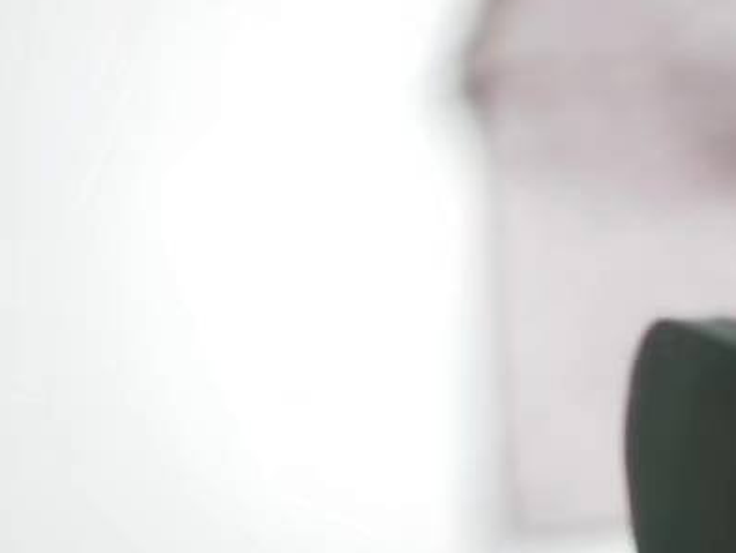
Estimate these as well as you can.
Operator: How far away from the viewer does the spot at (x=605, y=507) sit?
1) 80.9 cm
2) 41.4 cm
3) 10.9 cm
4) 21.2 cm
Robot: 4
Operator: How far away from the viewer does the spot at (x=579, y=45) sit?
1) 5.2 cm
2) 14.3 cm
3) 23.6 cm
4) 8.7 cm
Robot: 3
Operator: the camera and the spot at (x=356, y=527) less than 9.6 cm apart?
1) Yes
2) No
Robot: 2
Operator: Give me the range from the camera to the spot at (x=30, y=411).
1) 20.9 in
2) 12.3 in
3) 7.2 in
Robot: 3
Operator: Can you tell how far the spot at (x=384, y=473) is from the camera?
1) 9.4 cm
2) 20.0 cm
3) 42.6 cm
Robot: 2
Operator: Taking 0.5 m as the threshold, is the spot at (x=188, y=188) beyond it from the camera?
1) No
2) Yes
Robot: 1
